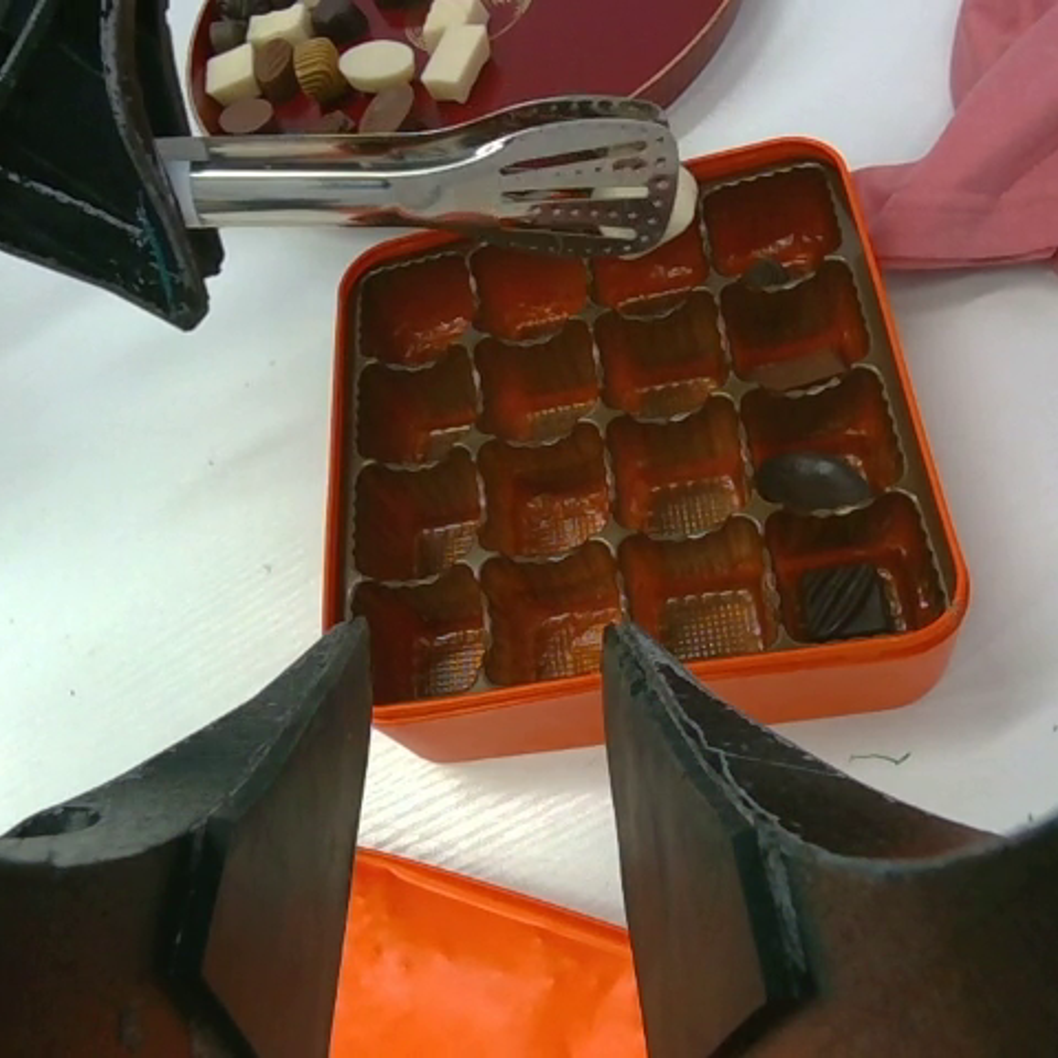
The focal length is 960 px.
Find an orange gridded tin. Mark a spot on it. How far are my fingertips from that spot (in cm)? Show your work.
Where the fingertips would meet: pixel (483, 639), depth ≈ 15.0 cm
Orange gridded tin: pixel (534, 435), depth ≈ 34.9 cm
Forward = object depth − fingertip depth = 34.9 − 15.0 = 19.9 cm
Right of the fingertips ≈ 1.7 cm
Down from the fingertips ≈ -5.2 cm
Straight-line distance = √(forward² + right² + down²) = √(19.9² + 1.7² + (-5.2)²) = 20.6 cm
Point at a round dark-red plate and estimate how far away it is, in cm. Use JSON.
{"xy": [547, 65], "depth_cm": 45.0}
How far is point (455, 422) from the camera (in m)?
0.349
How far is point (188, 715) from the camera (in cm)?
36.4
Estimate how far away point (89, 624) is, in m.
0.399
